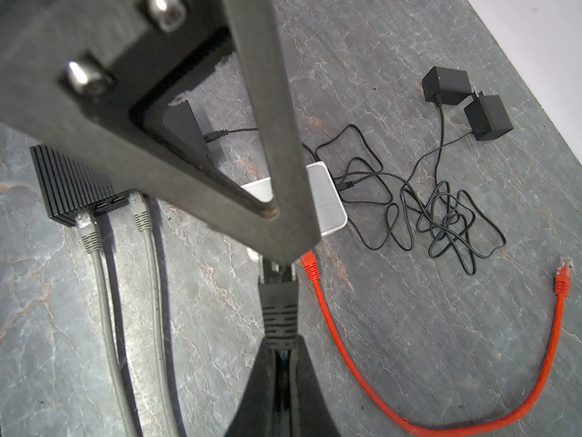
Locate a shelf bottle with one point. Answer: This image doesn't seem to have a shelf bottle in it.
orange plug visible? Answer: yes
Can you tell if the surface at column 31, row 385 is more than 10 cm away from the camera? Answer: yes
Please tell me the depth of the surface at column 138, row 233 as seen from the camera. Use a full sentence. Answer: The distance between the lens and the surface at column 138, row 233 is 22.7 cm.
